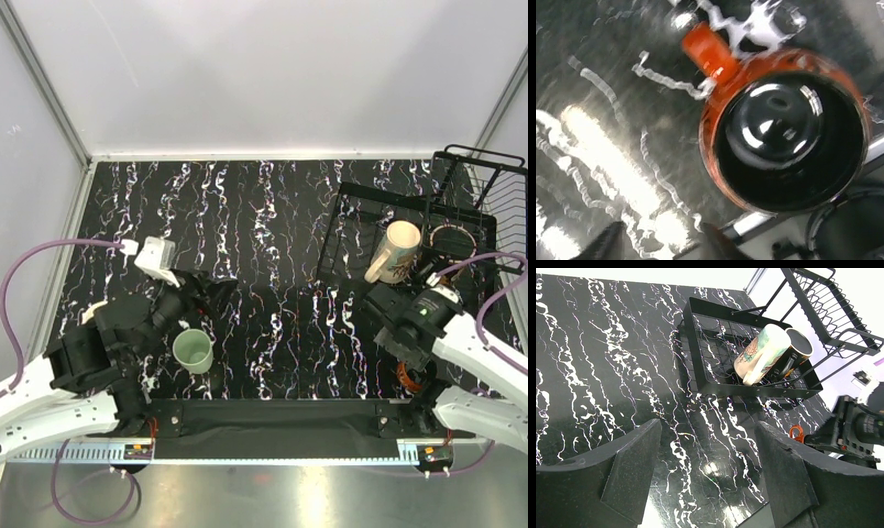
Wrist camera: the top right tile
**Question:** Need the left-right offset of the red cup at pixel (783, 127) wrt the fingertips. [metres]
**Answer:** 0.069 metres right, more or less.

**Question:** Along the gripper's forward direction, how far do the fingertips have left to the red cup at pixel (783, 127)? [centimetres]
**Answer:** The red cup at pixel (783, 127): 8.3 centimetres.

